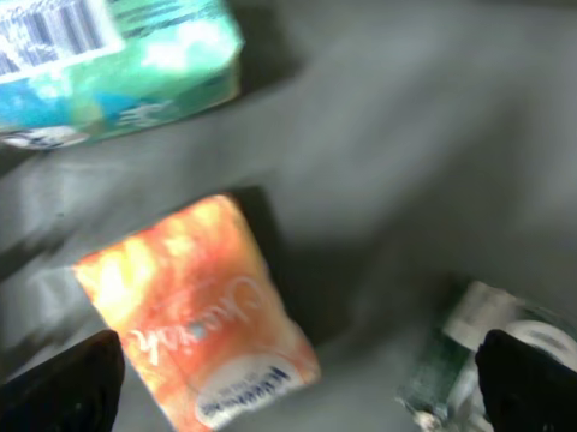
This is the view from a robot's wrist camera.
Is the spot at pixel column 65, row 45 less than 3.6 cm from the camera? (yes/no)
No
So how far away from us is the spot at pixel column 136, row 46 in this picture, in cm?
9.2 cm
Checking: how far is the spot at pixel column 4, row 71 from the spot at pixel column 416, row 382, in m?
0.175 m
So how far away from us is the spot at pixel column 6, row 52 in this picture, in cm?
8.9 cm
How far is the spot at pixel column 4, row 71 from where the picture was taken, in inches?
3.5 in
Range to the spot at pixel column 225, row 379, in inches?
4.9 in
